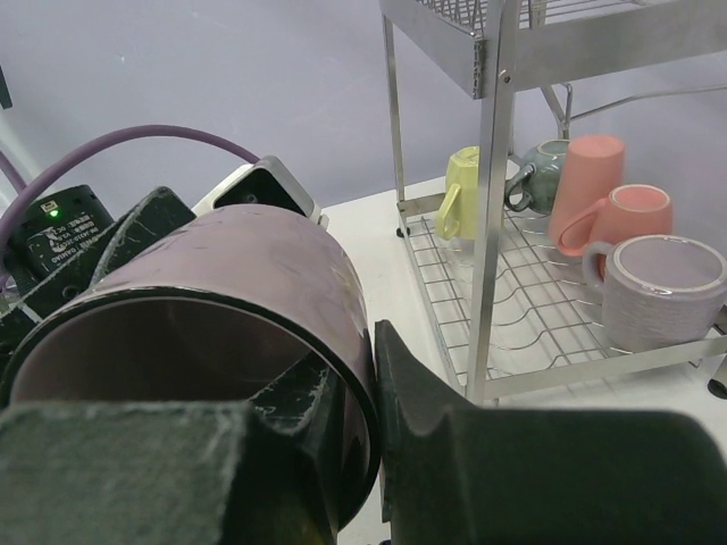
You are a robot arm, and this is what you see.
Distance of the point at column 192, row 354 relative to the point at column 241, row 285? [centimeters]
7.9
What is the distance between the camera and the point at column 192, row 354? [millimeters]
161
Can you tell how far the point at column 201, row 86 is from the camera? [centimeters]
74.4
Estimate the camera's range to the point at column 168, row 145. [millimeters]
788
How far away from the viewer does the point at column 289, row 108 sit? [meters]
0.802
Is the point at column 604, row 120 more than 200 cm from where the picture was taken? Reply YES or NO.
NO
